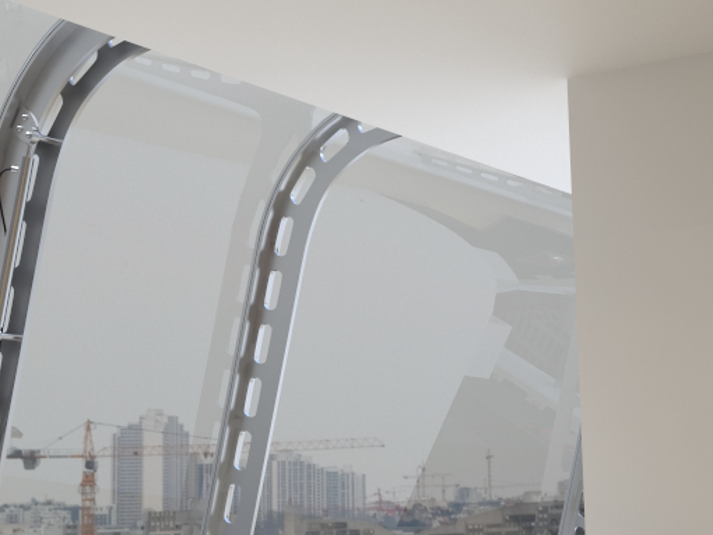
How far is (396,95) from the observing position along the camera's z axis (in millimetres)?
5366

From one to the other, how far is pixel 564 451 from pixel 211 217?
382cm

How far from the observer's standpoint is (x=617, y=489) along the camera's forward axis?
4729 millimetres

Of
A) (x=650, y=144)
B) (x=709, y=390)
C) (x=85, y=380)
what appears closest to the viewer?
(x=709, y=390)

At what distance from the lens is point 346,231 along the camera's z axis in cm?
726

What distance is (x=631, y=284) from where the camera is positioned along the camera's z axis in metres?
4.85

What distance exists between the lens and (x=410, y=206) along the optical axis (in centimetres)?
749

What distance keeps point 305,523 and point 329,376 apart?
35.0 inches

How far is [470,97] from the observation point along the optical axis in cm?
538

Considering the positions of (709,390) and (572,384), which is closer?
(709,390)

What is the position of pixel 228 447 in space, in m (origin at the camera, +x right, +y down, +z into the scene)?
(-0.70, 0.99, 6.83)

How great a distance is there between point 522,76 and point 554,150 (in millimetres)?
1041

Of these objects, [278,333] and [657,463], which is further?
[278,333]

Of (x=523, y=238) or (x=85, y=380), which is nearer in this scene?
(x=85, y=380)

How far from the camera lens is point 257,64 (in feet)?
16.5

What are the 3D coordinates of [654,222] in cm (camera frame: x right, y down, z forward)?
(118, -18, 485)

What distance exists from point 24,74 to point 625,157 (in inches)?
102

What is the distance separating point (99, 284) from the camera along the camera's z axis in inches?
243

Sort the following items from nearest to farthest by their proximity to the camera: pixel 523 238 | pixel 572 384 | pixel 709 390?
pixel 709 390 → pixel 523 238 → pixel 572 384

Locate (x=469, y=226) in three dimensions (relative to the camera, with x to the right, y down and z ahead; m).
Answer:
(0.72, -0.26, 7.91)

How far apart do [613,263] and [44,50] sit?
2.58 metres

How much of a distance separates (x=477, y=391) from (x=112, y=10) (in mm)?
4497

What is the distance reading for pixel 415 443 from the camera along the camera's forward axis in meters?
7.96
